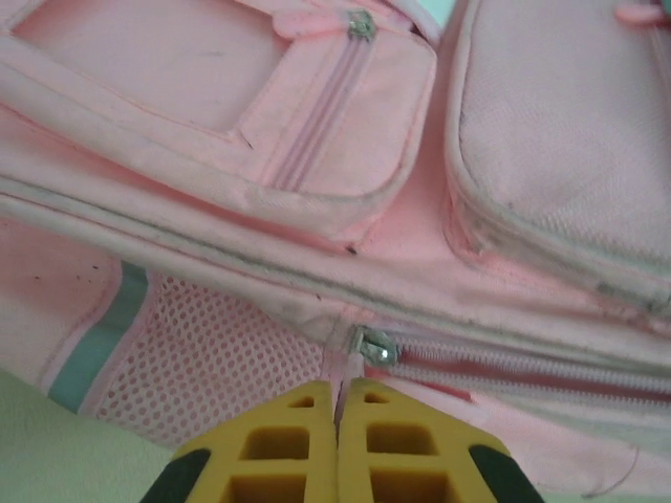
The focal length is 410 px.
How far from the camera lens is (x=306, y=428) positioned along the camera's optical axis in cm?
7.1

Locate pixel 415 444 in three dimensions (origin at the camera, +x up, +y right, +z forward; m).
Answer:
(-0.035, 0.015, 0.072)

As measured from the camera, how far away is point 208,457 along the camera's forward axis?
0.062 m

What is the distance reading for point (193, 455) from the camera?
0.063 meters

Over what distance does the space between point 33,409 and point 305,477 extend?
14.6 centimetres

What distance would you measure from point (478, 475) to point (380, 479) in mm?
14

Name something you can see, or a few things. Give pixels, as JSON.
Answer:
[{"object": "metal slider", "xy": [373, 347]}, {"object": "mesh side pocket", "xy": [199, 362]}]

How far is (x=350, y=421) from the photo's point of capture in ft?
0.233

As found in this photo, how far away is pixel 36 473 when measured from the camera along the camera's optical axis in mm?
147

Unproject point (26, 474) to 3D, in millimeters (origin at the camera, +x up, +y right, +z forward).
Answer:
(-81, -110, 146)

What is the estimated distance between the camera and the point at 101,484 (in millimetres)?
150

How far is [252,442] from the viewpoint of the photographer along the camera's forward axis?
0.069 metres

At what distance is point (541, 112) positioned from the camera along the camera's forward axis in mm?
162
